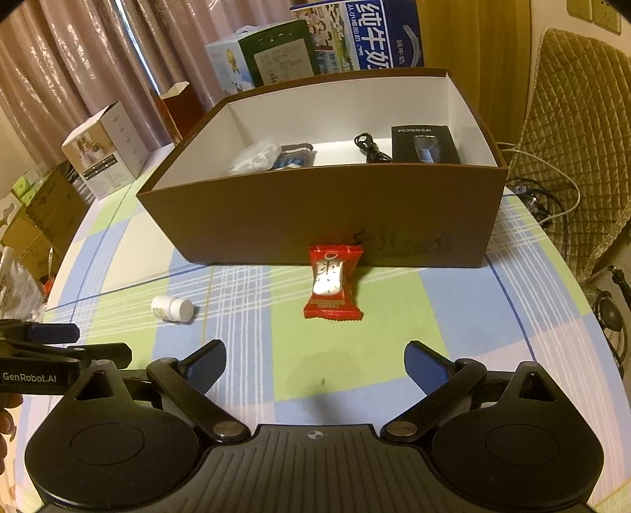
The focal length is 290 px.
[request] From the viewpoint of this shot, is the surface at (x=340, y=199) under 13 centimetres away? (yes/no)
[reply] No
[request] From the viewpoint of this shot, is the red snack packet at (x=333, y=281) under 47 centimetres away? (yes/no)
[reply] Yes
[request] From the viewpoint of this shot, is the surface at (x=471, y=229) under 10 centimetres away? (yes/no)
[reply] No
[request] From the viewpoint of this shot, is the brown open box at (x=316, y=221) under 60 centimetres away? (yes/no)
[reply] Yes
